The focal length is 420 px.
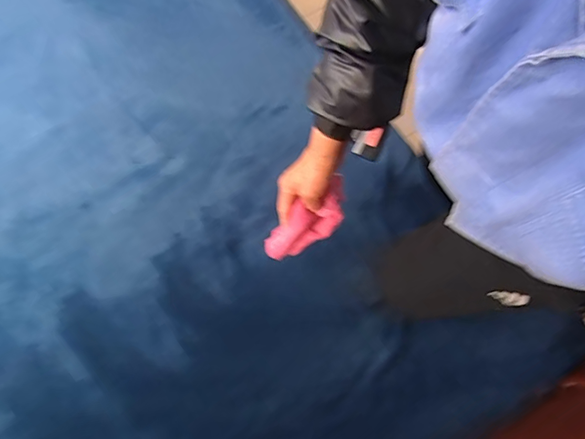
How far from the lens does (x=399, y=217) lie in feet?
2.724

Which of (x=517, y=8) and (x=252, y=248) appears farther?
(x=252, y=248)

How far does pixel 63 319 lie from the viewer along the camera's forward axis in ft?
2.569

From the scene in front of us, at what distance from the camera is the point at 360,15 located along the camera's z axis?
40.9cm

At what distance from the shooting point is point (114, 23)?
992mm

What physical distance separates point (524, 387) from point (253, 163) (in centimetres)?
64.9

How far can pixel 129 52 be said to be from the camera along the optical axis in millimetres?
961

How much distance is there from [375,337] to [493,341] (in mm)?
204

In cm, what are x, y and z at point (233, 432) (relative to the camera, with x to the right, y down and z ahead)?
(-10.1, 36.2, 72.4)

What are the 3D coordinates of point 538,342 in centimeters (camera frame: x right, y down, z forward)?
(42.5, 21.3, 71.6)

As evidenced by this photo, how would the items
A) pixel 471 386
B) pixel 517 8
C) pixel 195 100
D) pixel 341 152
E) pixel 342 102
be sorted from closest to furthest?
pixel 517 8 < pixel 342 102 < pixel 341 152 < pixel 471 386 < pixel 195 100

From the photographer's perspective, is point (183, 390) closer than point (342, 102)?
No

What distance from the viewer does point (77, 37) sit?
97.7 centimetres

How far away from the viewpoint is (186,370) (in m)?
0.758

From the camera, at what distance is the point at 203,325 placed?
0.783 meters

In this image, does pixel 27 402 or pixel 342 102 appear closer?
pixel 342 102

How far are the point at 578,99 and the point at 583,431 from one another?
1.719 ft

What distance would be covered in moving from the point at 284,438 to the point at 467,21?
0.682m

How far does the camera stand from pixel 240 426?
0.727 m

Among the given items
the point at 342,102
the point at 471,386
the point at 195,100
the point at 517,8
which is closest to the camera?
the point at 517,8

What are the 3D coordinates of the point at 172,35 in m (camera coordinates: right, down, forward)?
(-0.273, -0.421, 0.977)

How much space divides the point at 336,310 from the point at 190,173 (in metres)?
0.401

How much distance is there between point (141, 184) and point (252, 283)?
305 millimetres
